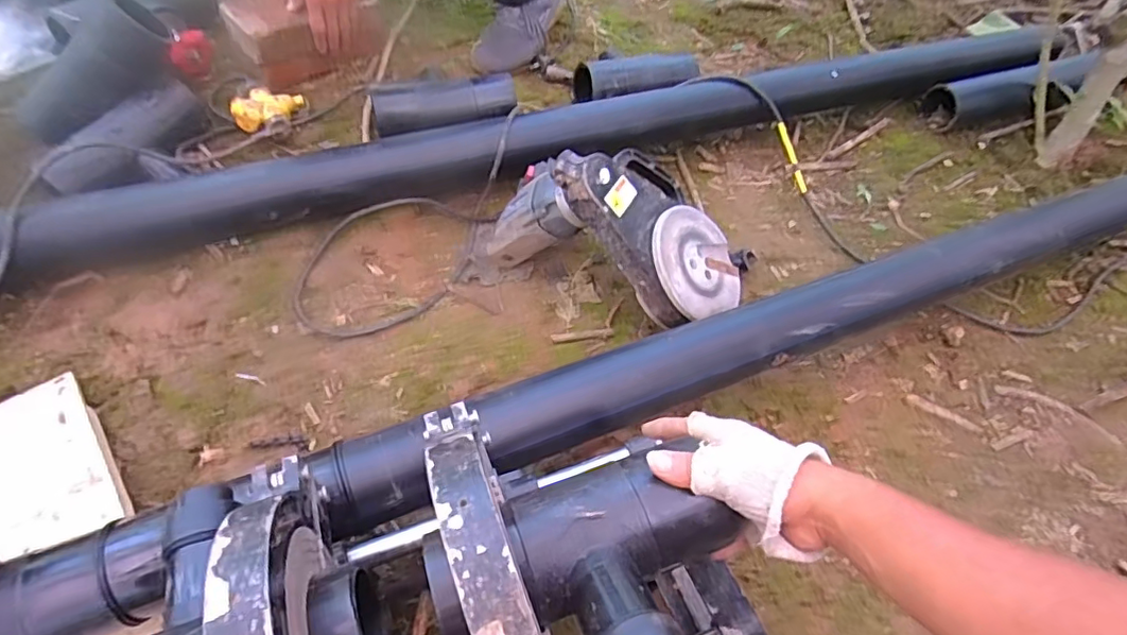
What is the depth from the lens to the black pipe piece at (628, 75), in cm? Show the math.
Opposite edges: (571, 84), (697, 62)
True size across the view: about 23.4 cm
Size in pixels = sqrt((697 - 571)^2 + (84 - 62)^2) = 128 px
Focal length: about 590 px
Distance = focal length * true size / size in pixels = 590 * 23.4 / 128 = 107.9 cm
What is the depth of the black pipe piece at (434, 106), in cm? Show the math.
Opposite edges: (369, 115), (515, 92)
True size across the view: about 23.6 cm
Size in pixels = sqrt((515 - 369)^2 + (115 - 92)^2) = 148 px
Distance = focal length * true size / size in pixels = 590 * 23.6 / 148 = 94.1 cm
